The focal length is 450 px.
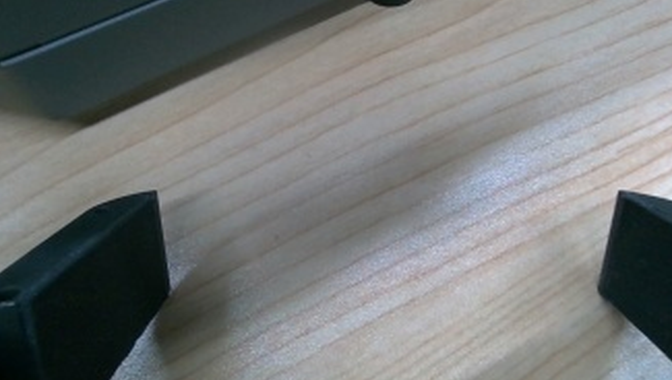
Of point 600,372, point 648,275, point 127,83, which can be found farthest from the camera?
point 127,83

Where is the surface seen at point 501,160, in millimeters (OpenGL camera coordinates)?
(52, 10, -141)

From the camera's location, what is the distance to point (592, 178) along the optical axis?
138 millimetres

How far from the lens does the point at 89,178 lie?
0.14m

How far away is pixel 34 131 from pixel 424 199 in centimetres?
13.2

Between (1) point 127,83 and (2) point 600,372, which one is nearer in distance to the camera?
(2) point 600,372

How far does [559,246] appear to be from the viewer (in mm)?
128

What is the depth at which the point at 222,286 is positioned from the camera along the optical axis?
0.12 m

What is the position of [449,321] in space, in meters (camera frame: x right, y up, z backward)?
(0.030, -0.035, -0.119)

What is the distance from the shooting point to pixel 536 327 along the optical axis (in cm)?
11.8

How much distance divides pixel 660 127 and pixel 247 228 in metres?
0.14

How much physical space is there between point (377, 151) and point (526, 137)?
49 mm

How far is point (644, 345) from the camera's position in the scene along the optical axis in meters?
0.12

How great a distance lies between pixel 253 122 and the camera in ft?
0.49

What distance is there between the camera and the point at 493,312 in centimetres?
12.0

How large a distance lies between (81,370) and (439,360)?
0.08m

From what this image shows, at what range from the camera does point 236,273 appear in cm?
12.6

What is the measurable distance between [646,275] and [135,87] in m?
0.16

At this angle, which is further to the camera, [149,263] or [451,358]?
[451,358]

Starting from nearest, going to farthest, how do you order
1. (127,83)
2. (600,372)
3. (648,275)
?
1. (648,275)
2. (600,372)
3. (127,83)

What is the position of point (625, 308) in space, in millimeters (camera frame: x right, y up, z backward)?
(60, -25, -93)

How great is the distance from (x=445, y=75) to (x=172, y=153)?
0.10 metres

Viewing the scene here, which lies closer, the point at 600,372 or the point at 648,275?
the point at 648,275
